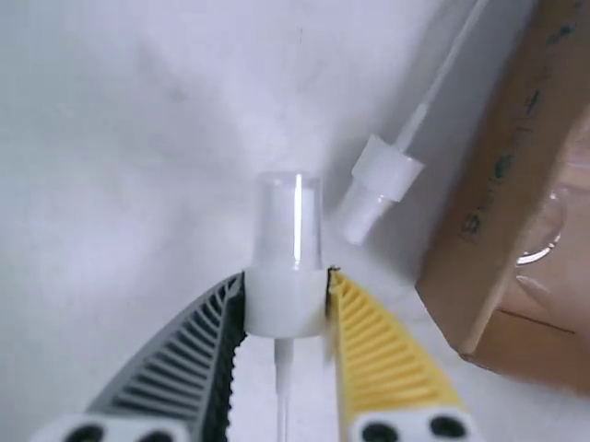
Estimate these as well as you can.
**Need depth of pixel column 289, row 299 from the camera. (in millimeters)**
113

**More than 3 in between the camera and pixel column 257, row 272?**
Yes.

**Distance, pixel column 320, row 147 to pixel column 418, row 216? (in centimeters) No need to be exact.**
5

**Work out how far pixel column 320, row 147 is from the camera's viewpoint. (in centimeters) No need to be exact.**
17

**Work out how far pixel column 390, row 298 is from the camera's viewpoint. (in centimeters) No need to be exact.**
19

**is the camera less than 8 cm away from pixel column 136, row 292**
No.

